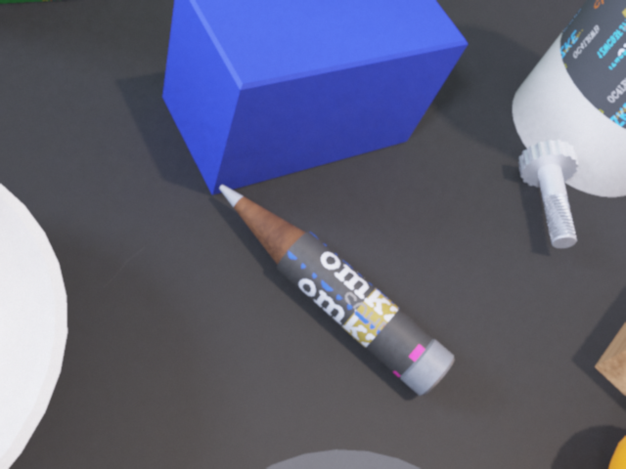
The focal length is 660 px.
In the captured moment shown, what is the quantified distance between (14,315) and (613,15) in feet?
0.784

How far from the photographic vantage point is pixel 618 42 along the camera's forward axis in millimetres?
254

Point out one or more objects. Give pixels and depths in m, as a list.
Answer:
- block (301, 80): 0.210 m
- marker (348, 298): 0.221 m

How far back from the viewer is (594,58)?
26.6 centimetres

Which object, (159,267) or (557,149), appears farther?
(557,149)

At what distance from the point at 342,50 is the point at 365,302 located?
84mm

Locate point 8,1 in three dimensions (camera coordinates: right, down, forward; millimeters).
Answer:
(-123, -94, 266)

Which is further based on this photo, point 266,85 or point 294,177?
point 294,177

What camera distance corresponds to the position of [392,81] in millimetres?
238

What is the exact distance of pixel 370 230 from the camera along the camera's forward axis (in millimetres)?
259

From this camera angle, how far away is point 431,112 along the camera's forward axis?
0.995 feet

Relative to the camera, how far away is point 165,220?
236 mm

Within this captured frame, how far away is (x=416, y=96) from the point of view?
256mm

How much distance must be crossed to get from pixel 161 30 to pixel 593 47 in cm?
17.9

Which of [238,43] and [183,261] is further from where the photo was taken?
[183,261]

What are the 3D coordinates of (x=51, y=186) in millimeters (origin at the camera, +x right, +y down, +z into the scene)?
(-92, -17, 231)

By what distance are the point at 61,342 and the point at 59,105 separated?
112 millimetres

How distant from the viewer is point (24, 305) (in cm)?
18.9
